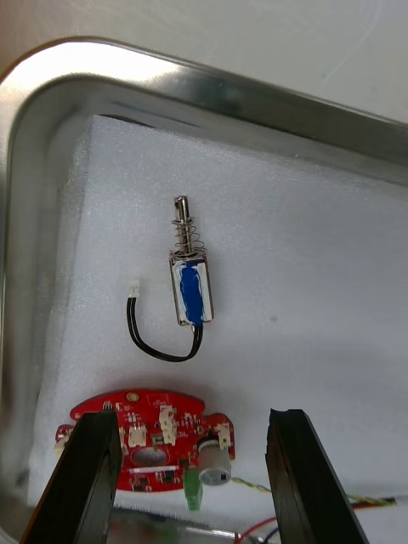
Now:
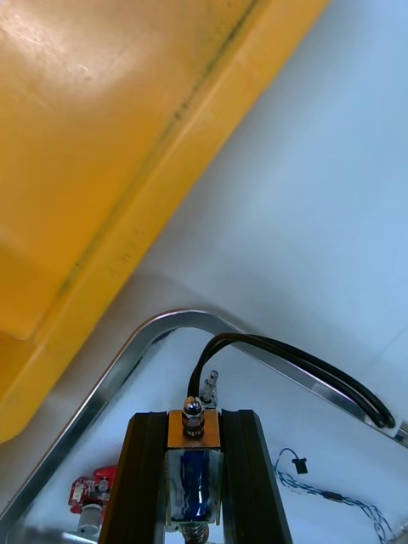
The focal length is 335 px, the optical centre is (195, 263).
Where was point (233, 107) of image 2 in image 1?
out of view
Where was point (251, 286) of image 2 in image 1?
[186, 15]
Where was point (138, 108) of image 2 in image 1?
out of view
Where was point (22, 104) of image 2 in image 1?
out of view
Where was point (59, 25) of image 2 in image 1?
out of view
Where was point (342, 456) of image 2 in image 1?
out of view
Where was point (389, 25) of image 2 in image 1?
out of view
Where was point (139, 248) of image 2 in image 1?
out of view
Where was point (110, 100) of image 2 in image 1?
out of view
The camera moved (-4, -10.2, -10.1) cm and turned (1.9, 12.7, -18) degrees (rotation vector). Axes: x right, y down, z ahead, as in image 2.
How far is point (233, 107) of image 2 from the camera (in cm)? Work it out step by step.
Match in image 1: out of view, so can't triangulate
Depth by eye ≈ 12.6 cm
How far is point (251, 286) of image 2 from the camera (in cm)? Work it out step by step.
Match in image 1: (186, 15)
Lens distortion: small
Corrected for the turn = (186, 15) rotated by (-1.9, -12.7, 18) degrees = (188, 28)
Shift in y = 28 − 286 = -258 px
Pixels from centre = 28 − 263 = -235 px
Depth = (focal length × move down − pixels from centre × move ahead) ÷ shift = (335 × (-10.2) − (-235) × (-10.1)) ÷ (-258) = (-3417 − 2373.5) ÷ (-258) = -5790.5 ÷ (-258) = 22.4 cm
